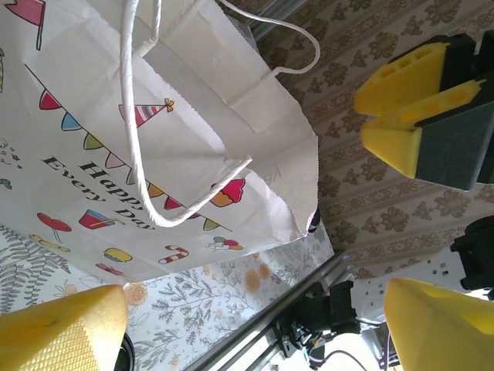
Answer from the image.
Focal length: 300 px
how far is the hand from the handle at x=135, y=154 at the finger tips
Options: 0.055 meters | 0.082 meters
0.055 meters
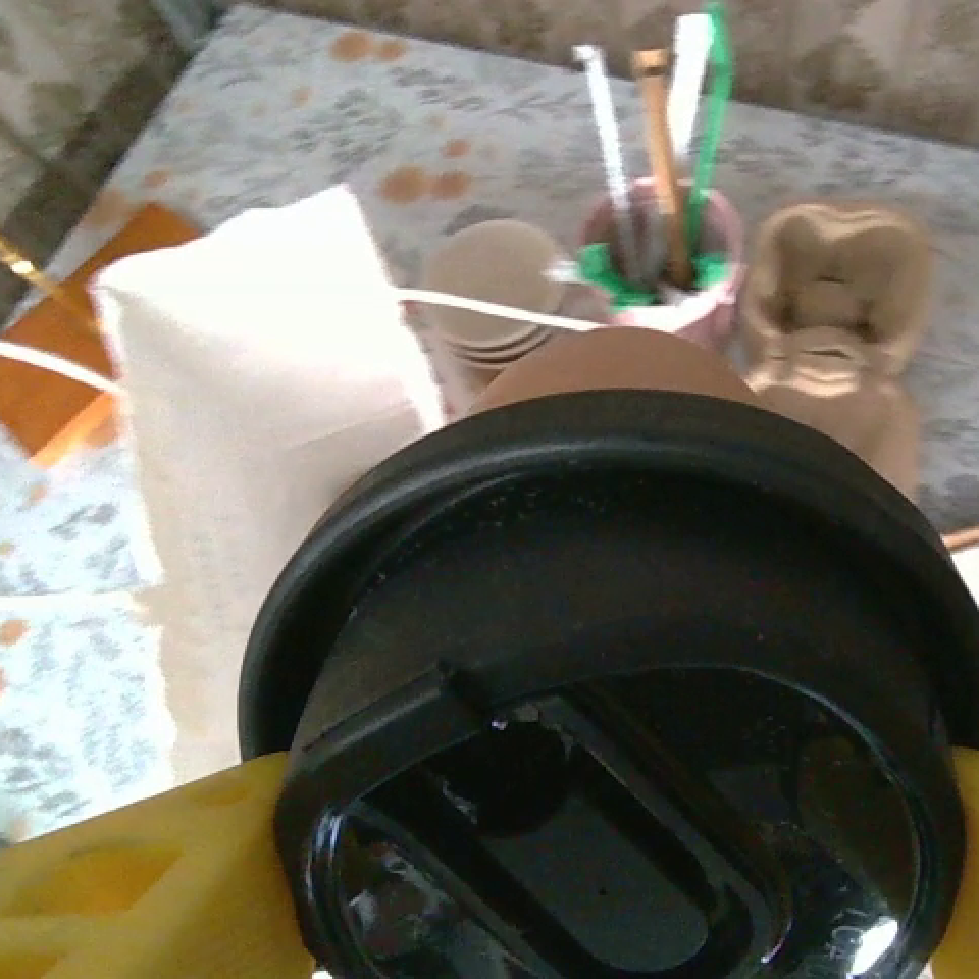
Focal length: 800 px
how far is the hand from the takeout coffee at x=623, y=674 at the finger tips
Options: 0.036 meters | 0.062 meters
0.036 meters
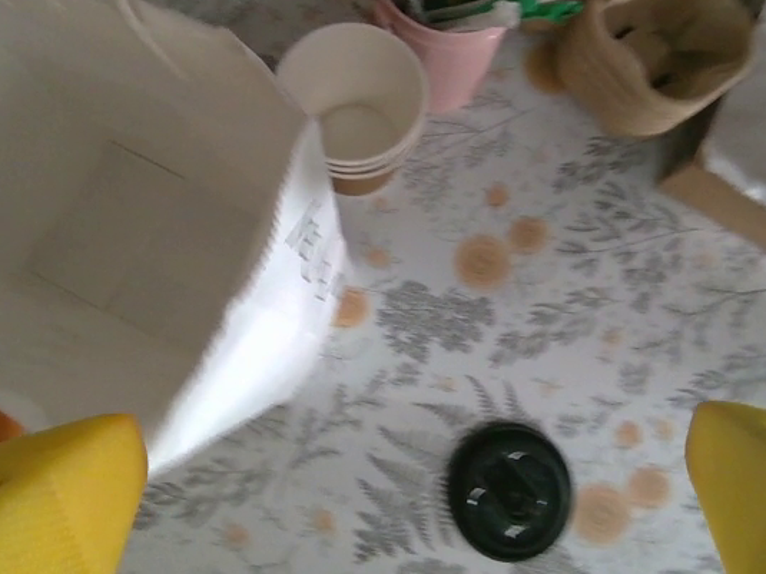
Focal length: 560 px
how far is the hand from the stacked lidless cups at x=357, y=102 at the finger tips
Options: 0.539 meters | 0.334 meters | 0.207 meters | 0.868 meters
0.334 meters
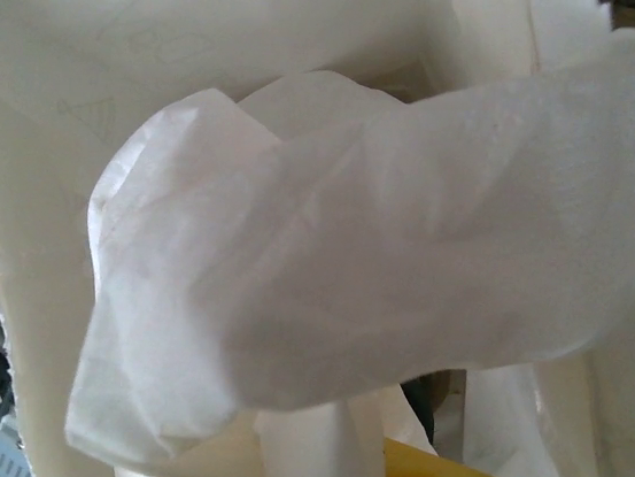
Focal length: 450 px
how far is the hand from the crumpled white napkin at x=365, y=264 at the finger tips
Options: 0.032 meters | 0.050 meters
0.050 meters
